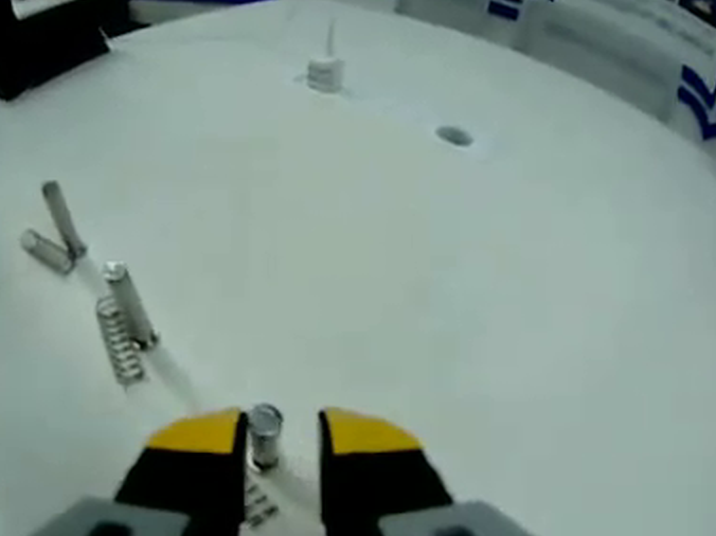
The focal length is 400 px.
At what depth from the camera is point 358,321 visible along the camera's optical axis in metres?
0.23

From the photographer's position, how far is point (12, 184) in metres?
0.26

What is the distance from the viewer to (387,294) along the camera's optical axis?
24.3 centimetres

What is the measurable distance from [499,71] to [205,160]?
563 millimetres

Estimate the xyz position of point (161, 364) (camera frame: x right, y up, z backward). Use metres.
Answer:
(-0.100, -0.053, -0.187)

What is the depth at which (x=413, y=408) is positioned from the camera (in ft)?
0.64

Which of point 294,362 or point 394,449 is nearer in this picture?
point 394,449

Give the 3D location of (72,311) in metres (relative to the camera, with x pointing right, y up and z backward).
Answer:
(-0.168, -0.031, -0.194)

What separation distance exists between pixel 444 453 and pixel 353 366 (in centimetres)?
6.7

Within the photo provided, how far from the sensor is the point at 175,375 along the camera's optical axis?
0.18m

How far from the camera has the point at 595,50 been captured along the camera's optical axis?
0.73m

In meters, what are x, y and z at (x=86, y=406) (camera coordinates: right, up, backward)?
(-0.132, -0.075, -0.159)

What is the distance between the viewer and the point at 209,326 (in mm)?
208

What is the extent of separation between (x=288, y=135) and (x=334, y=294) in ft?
0.64

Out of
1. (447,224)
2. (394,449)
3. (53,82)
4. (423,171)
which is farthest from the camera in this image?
(53,82)

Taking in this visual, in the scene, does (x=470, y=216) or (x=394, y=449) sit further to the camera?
(x=470, y=216)

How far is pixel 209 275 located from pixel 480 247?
0.19 m

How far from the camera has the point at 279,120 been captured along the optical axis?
38.1cm

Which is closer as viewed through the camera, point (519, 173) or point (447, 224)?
point (447, 224)

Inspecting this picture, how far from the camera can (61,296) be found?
0.653 ft

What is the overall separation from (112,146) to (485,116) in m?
0.43

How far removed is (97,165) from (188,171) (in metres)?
0.09

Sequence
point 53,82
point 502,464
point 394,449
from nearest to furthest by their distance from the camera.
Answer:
point 394,449, point 502,464, point 53,82
